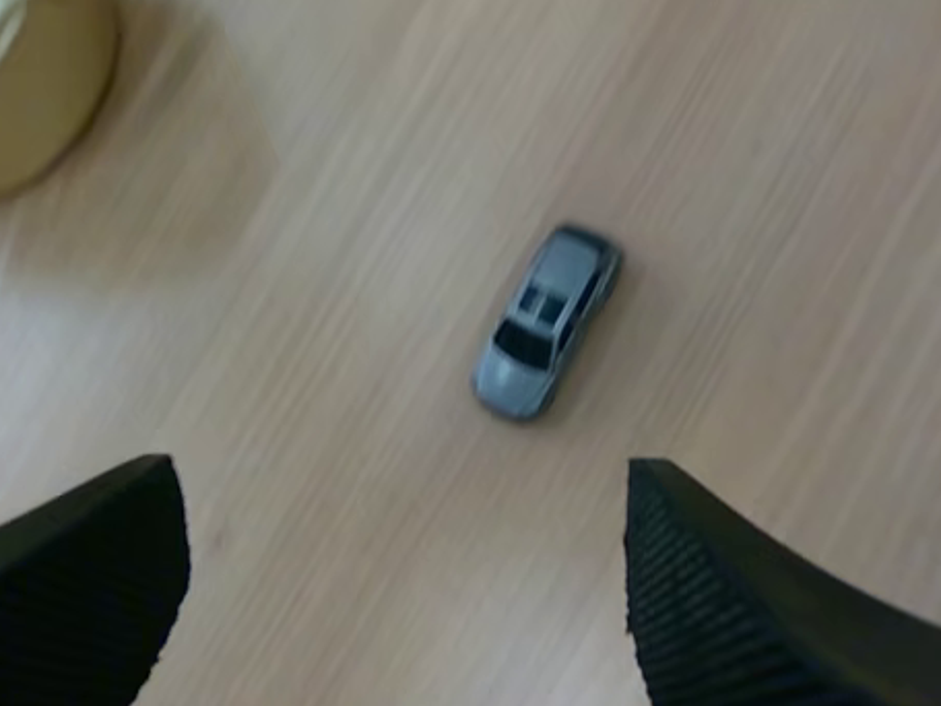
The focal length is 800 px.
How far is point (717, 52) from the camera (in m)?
0.281
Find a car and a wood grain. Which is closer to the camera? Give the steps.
Car: at (564, 290), depth ≈ 24.9 cm
Wood grain: at (450, 11), depth ≈ 30.8 cm
Depths: 24.9 < 30.8
Closer to the camera: car
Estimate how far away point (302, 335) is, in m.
0.287
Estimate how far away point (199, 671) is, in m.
0.264
